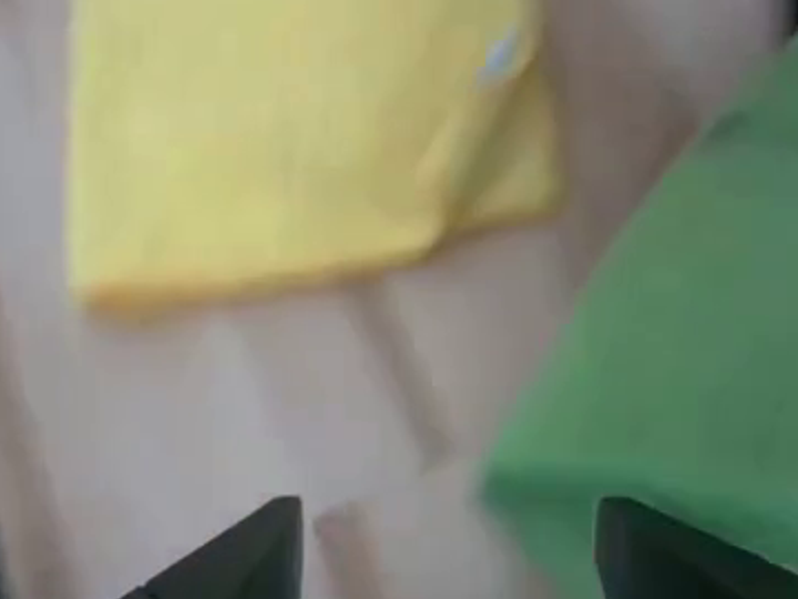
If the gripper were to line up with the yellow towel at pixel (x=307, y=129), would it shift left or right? left
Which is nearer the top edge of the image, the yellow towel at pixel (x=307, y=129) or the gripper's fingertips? the yellow towel at pixel (x=307, y=129)
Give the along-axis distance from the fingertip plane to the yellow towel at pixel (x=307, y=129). 12.7 cm
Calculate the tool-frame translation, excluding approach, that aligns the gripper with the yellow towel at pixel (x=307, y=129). 3.2 cm left; 5.6 cm up
